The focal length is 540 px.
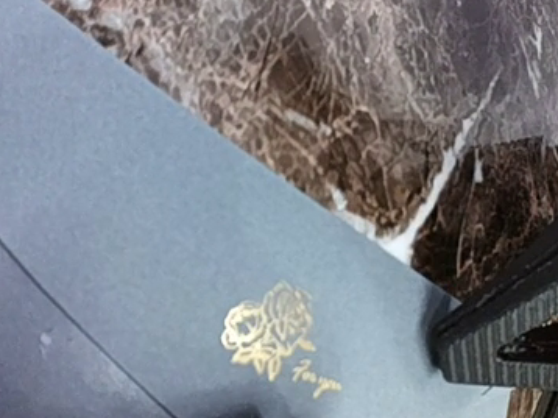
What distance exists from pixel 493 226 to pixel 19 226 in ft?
0.488

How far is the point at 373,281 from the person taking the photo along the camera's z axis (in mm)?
124

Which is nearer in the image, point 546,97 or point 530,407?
point 530,407

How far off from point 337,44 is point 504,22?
0.112 meters

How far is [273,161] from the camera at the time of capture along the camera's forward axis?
0.360ft

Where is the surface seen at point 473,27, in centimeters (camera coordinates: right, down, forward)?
(7.0, -6.6, 17.7)

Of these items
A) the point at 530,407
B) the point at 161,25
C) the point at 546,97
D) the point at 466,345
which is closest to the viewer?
the point at 161,25

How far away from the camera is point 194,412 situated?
0.296 ft

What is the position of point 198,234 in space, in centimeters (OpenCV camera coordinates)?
(-1.4, 0.5, 9.4)

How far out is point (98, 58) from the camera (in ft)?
0.273

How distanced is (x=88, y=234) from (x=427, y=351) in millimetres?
96

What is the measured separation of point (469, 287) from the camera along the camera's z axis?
0.159 meters

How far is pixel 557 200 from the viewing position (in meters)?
0.218

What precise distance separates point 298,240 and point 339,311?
0.019 m

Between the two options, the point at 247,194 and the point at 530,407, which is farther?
the point at 530,407

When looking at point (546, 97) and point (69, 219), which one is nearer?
point (69, 219)

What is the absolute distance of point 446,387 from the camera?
142 millimetres

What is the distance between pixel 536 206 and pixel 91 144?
0.180 meters

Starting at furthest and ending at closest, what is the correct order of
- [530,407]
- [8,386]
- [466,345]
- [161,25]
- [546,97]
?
[546,97] > [530,407] > [466,345] > [161,25] > [8,386]

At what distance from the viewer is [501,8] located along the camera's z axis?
197 millimetres

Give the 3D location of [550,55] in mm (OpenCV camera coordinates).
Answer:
(134, -75, 233)

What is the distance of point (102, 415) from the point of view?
7.9cm

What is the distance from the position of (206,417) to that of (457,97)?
0.408 feet
